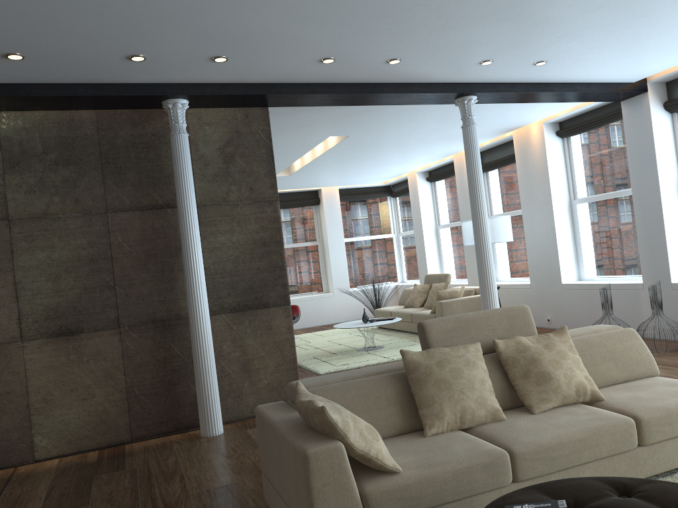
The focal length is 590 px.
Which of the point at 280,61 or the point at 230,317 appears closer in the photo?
the point at 280,61

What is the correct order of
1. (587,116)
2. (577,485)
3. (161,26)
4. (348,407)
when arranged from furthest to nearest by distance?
(587,116) → (161,26) → (348,407) → (577,485)

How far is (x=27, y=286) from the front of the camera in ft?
15.9

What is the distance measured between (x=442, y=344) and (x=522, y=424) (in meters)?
0.64

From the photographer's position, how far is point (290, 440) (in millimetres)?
2648

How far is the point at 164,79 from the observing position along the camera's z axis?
4.79 meters

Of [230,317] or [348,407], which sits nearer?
[348,407]

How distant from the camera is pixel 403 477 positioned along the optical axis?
261cm

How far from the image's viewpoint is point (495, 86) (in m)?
6.03

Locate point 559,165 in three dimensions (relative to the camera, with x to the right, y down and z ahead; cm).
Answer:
(319, -128, 849)

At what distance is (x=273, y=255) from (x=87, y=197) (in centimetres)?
170

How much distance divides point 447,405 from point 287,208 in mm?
10262

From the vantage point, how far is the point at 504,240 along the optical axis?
813 centimetres

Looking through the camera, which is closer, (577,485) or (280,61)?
(577,485)

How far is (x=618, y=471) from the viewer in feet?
9.83

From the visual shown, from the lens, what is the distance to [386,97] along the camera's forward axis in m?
5.73

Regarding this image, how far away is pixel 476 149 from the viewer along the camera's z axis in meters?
6.06

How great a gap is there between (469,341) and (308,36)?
2431 millimetres

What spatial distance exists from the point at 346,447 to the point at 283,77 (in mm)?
3502

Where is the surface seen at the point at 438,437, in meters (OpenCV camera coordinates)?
(0.51, 0.95, 3.03)

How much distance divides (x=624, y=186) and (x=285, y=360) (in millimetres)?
5090

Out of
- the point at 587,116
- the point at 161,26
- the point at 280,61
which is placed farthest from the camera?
the point at 587,116

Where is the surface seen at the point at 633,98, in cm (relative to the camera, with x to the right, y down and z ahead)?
(348, -184, 695)
